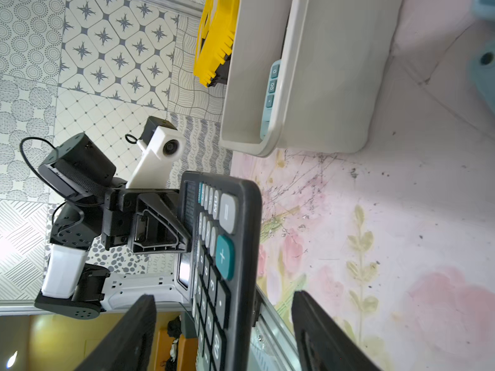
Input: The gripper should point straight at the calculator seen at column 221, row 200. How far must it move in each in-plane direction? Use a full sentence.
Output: Getting the TCP in line with the calculator seen at column 221, row 200 takes 0.1 centimetres to the left and 2.8 centimetres up.
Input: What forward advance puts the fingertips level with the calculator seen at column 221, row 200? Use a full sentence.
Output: Depth-wise, along the approach, the calculator seen at column 221, row 200 lies in front of the fingers by 3.9 centimetres.
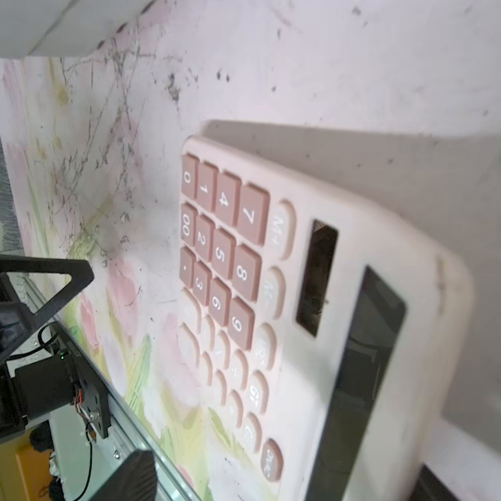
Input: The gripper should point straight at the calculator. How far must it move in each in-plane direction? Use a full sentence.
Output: Getting the TCP in line with the calculator takes 1.6 centimetres to the right and 3.8 centimetres up.
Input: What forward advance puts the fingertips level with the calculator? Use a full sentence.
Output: Depth-wise, along the approach, the calculator lies in front of the fingers by 2.1 centimetres.
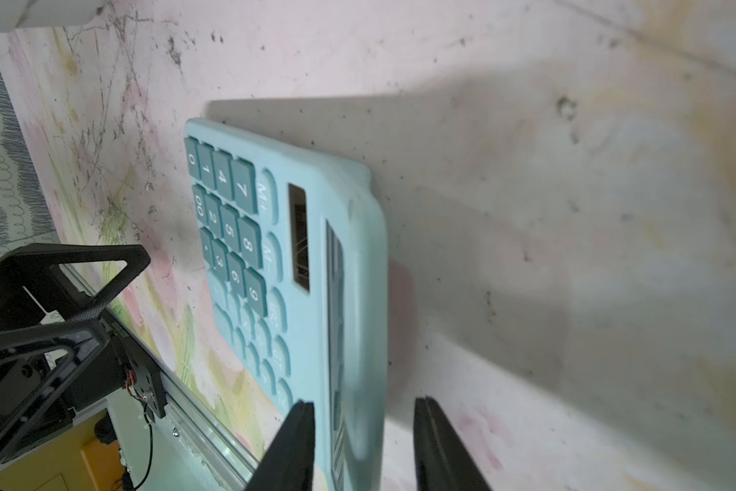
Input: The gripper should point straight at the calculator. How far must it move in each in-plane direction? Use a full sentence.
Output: Getting the TCP in line with the calculator takes 2.3 centimetres to the left and 4.3 centimetres up.
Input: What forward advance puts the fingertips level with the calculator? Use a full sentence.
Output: Depth-wise, along the approach, the calculator lies in front of the fingers by 3.5 centimetres.
